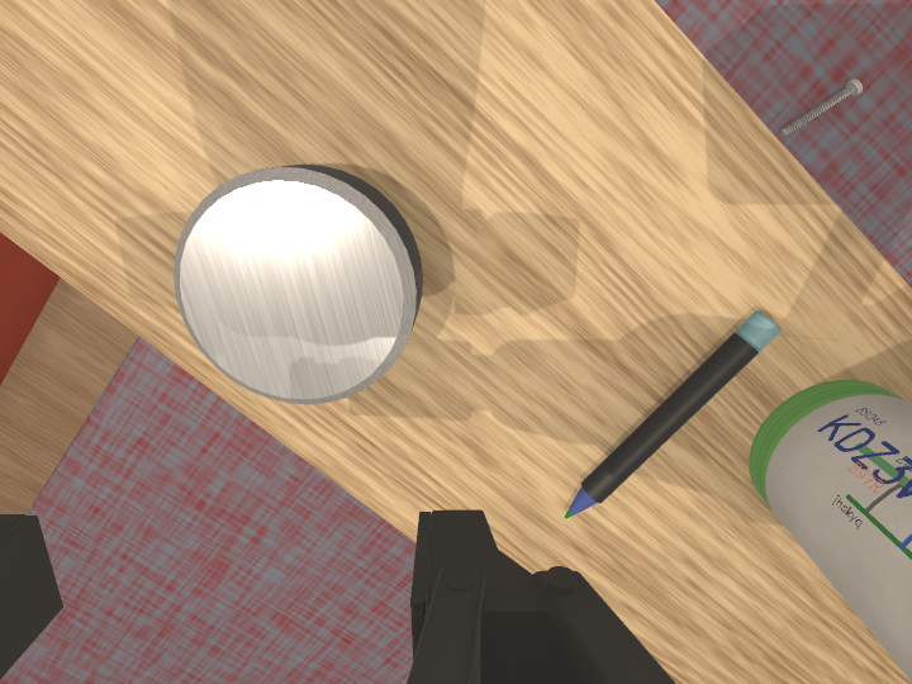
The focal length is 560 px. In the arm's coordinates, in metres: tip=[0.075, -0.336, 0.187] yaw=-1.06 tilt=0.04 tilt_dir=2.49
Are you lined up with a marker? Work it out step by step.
Marker: at (677, 411)
Going straight down, the gripper lands at: (347, 368)
Error right in the image: about 0.127 m
Error up in the image: about -0.027 m
Image right, in the arm's axes = (cos(yaw), sin(yaw)) = (cos(-1.06), sin(-1.06)) = (0.489, -0.872)
Image up, in the arm's axes = (-sin(yaw), cos(yaw)) = (0.872, 0.489)
Move = error right * image right + error up * image up = 0.127 * (0.489, -0.872) + (-0.027) * (0.872, 0.489) = (0.039, -0.124) m
New position = tip + move = (0.075, -0.336) + (0.039, -0.124) = (0.114, -0.460) m
Distance to move = sqrt(0.039^2 + (-0.124)^2) = 0.130 m
Lined up (within 0.02 m)? 0.130 >= 0.02, so no
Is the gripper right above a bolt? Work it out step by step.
Bolt: at (850, 89)
Going straight down, the gripper lands at: (347, 368)
Error right in the image: about 0.174 m
Error up in the image: about 0.093 m
Image right, in the arm's axes = (cos(yaw), sin(yaw)) = (cos(-1.06), sin(-1.06)) = (0.489, -0.872)
Image up, in the arm's axes = (-sin(yaw), cos(yaw)) = (0.872, 0.489)
Move = error right * image right + error up * image up = 0.174 * (0.489, -0.872) + 0.093 * (0.872, 0.489) = (0.166, -0.106) m
New position = tip + move = (0.075, -0.336) + (0.166, -0.106) = (0.241, -0.442) m
Distance to move = sqrt(0.166^2 + (-0.106)^2) = 0.197 m
Lined up (within 0.02 m)? 0.197 >= 0.02, so no
